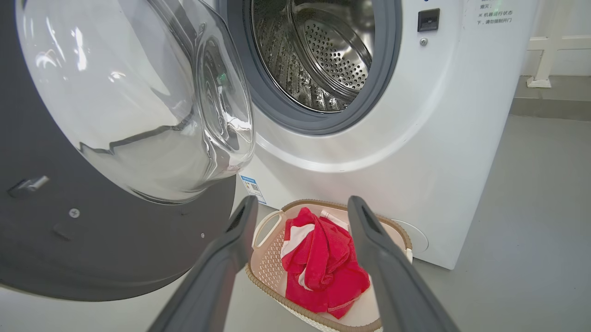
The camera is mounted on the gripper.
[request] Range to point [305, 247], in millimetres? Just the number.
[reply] 398
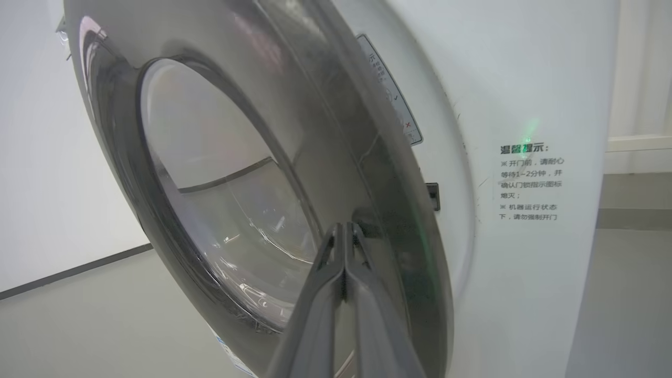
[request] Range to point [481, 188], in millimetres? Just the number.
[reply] 154
